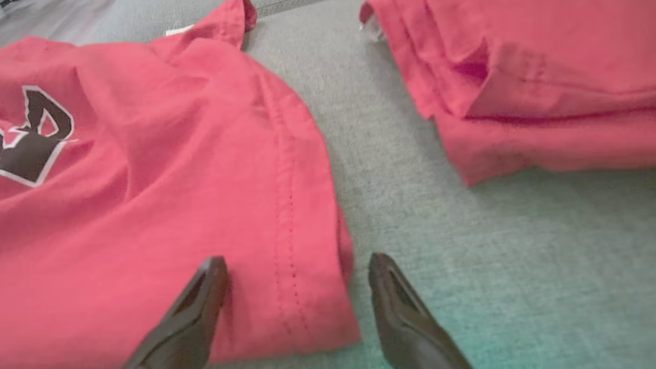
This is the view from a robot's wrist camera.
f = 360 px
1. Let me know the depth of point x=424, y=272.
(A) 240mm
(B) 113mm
(B) 113mm
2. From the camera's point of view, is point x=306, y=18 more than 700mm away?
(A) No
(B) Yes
(A) No
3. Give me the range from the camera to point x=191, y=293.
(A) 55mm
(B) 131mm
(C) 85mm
(C) 85mm
